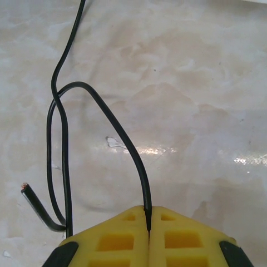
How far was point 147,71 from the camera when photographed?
6.14 inches

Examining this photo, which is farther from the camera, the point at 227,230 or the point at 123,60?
the point at 123,60

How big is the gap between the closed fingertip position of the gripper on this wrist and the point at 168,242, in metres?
0.023

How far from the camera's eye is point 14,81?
18.5cm

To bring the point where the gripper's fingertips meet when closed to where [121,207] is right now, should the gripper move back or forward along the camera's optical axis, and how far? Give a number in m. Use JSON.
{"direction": "forward", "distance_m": 0.061}

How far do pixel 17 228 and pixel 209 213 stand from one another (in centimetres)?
14.6

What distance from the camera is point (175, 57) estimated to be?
0.496 feet

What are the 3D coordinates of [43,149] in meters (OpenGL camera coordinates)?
(-0.070, -0.013, -0.173)

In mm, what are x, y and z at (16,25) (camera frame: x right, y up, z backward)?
(-98, 91, -189)

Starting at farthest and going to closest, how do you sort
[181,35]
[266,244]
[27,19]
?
[27,19] → [181,35] → [266,244]

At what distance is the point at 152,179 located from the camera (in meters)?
0.149

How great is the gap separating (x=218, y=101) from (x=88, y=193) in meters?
0.112

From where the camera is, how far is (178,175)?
0.145 metres

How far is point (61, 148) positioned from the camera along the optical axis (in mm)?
169

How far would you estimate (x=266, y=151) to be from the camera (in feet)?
0.432

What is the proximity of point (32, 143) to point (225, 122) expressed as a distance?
146mm

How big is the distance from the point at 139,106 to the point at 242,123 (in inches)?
2.73

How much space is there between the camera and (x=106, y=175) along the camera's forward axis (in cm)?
15.8

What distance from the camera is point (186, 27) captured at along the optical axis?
0.151 meters

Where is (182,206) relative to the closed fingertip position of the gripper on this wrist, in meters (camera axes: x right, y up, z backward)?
(0.027, -0.012, -0.050)

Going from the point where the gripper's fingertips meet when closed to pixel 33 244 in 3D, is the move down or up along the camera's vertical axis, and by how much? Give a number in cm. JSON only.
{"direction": "down", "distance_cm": 4.8}

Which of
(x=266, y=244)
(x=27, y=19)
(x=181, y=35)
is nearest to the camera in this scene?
(x=266, y=244)

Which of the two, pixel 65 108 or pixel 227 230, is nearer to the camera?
pixel 227 230

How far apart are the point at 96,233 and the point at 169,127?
95 mm

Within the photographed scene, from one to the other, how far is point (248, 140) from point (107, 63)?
113 mm

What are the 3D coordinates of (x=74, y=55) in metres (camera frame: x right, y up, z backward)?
(-0.046, 0.060, -0.172)

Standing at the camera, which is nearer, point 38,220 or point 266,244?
point 266,244
